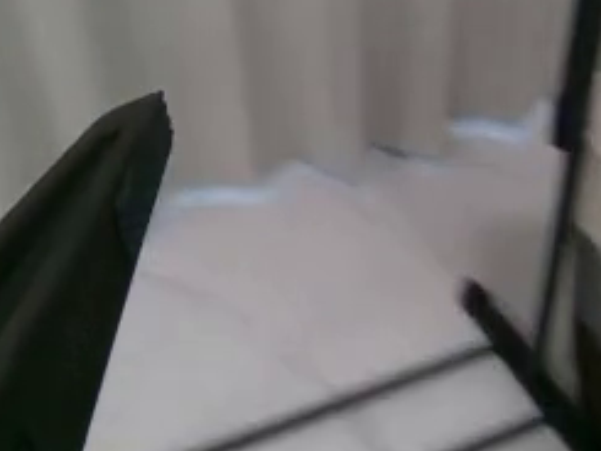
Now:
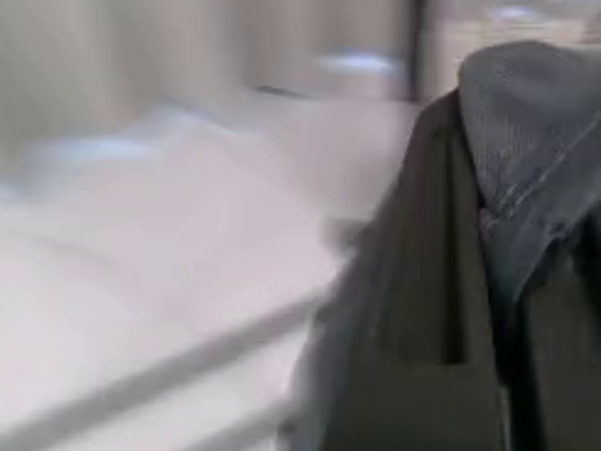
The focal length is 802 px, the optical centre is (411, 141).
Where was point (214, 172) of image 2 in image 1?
[338, 227]
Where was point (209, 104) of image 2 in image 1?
[335, 160]
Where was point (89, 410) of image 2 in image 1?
out of view
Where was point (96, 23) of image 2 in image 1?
[238, 71]
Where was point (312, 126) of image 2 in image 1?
[435, 187]
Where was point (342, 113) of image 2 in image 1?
[464, 177]
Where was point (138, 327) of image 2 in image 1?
[262, 374]
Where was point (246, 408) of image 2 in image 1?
out of view
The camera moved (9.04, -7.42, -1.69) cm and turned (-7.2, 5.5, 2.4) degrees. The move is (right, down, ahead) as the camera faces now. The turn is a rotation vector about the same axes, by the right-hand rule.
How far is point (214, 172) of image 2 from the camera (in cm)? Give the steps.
Same point in image 1: (338, 227)
Lens distortion: small
With the camera's turn undone = (338, 227) rotated by (7.2, -5.5, -2.4) degrees = (262, 131)
Parallax in x = 262 - 214 = 48 px
Pixels from centre = 262 - 411 = -149 px
Depth = (focal length * move right - pixels from centre * move ahead) / parallax = (802 * 9.04 - (-149) * (-1.69)) / 48 = (7250.08 - 251.81) / 48 = 6998.27 / 48 = 145.8 cm
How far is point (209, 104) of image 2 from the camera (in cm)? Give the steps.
Same point in image 1: (335, 160)
Lens distortion: small
With the camera's turn undone = (335, 160) rotated by (7.2, -5.5, -2.4) degrees = (254, 63)
Parallax in x = 254 - 209 = 45 px
Pixels from centre = 254 - 411 = -157 px
Depth = (focal length * move right - pixels from centre * move ahead) / parallax = (802 * 9.04 - (-157) * (-1.69)) / 45 = (7250.08 - 265.33) / 45 = 6984.75 / 45 = 155.2 cm
